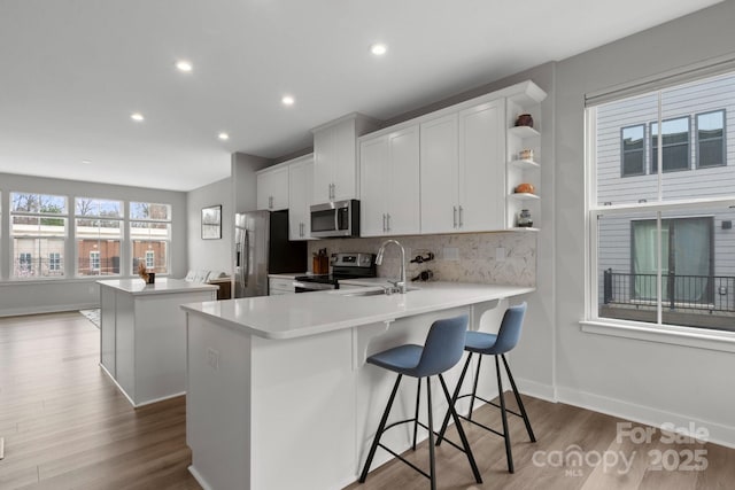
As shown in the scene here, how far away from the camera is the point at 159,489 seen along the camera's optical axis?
71.6 inches

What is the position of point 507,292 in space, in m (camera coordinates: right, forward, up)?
(1.02, 2.66, -0.34)

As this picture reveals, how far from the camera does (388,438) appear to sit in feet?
6.76

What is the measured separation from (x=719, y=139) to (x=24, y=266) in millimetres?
9935

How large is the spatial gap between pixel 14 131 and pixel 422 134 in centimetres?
489

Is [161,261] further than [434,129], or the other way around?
[161,261]

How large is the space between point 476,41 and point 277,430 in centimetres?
271

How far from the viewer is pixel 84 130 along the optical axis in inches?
172

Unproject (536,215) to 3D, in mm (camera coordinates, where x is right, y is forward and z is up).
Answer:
(1363, 2924, 240)

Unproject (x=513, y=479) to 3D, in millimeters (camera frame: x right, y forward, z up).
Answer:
(764, 1896, -1223)

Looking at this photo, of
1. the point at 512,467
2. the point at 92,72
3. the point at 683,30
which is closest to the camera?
the point at 512,467

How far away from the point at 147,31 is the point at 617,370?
398 cm

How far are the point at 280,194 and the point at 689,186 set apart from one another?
4.28 meters

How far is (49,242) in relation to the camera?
23.5ft

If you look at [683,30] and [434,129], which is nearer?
[683,30]

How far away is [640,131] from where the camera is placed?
2605 mm

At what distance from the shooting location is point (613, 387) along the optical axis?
2.61 meters

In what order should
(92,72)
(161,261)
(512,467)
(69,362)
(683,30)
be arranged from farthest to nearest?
(161,261), (69,362), (92,72), (683,30), (512,467)

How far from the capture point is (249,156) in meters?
5.53

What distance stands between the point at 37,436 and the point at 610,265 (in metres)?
4.12

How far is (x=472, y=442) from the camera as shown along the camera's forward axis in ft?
7.43

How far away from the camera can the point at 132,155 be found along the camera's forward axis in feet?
18.1

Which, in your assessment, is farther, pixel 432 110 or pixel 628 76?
pixel 432 110
